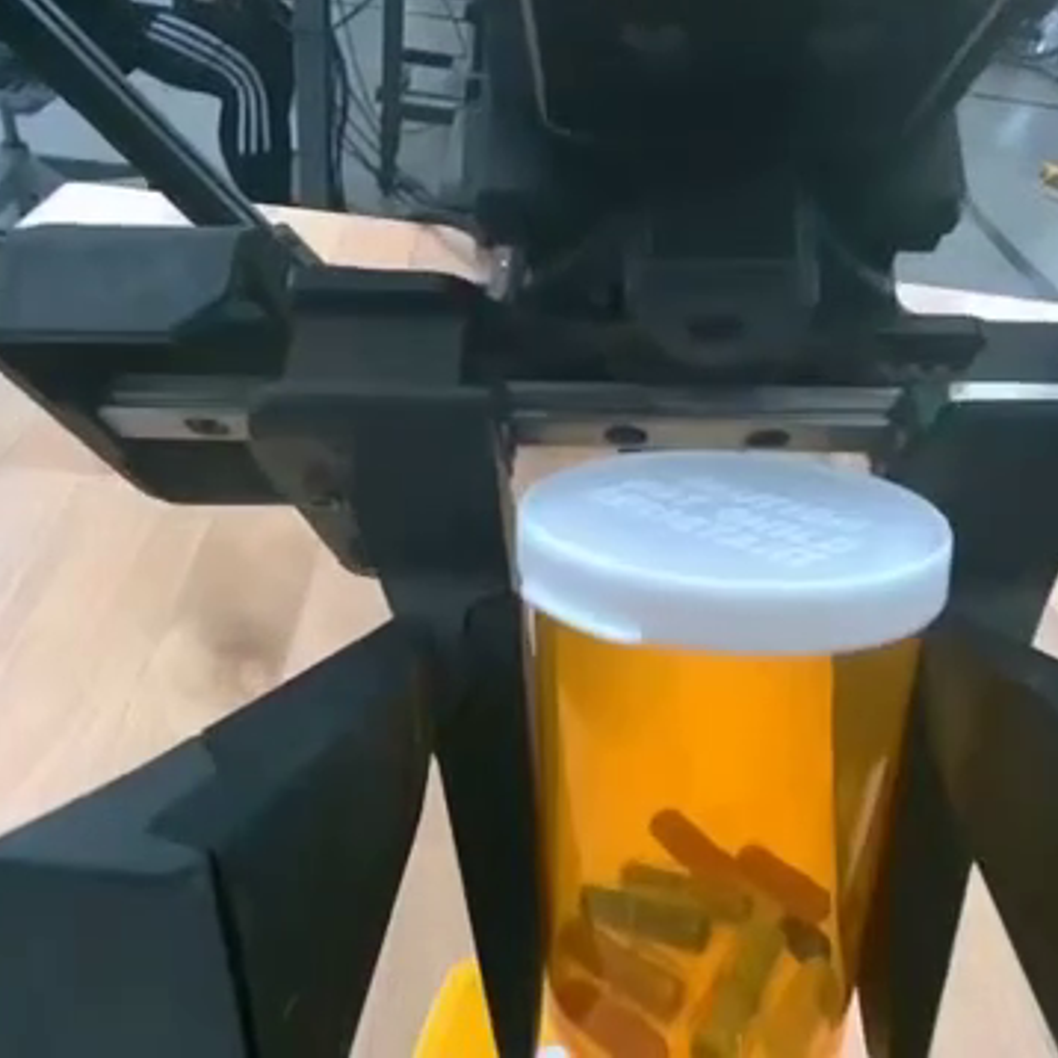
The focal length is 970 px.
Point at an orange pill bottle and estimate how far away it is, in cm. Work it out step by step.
Position in the image: (719, 793)
Edges: (539, 755), (899, 755)
Size in pixels = 899 − 539 = 360 px
Actual size ≈ 3.6 cm
Distance = focal length × actual size / size in pixels = 970 × 3.6 / 360 = 9.7 cm
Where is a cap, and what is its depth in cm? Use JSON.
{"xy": [734, 551], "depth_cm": 8.9}
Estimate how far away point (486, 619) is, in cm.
11.6
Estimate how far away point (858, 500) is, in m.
0.099
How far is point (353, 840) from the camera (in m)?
0.084
